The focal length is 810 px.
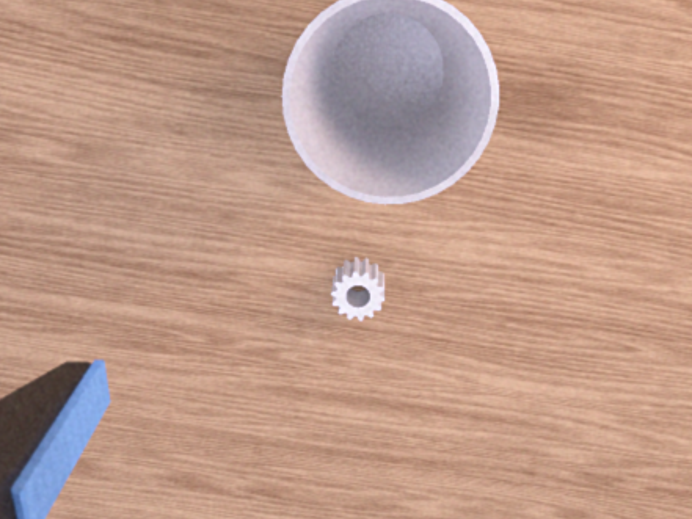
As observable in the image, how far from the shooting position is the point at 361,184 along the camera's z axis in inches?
13.09

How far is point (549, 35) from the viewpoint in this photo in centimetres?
37.3

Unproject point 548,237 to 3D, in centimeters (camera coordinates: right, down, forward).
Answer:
(10.4, -1.1, 41.1)

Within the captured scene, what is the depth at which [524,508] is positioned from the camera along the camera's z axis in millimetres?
475

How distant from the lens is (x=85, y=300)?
17.02 inches

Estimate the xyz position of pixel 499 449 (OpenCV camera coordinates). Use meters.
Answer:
(0.088, 0.109, 0.460)

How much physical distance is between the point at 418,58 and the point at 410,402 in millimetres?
189

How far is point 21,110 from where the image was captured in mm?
395

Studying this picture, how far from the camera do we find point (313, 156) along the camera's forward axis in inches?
12.77

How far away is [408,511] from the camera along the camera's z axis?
47.9 centimetres

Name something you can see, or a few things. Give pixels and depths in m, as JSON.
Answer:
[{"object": "cup", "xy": [389, 96], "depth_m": 0.382}, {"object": "gear", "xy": [358, 298], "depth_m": 0.417}]

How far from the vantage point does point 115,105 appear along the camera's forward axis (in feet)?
1.288

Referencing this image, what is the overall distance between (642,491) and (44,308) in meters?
0.353
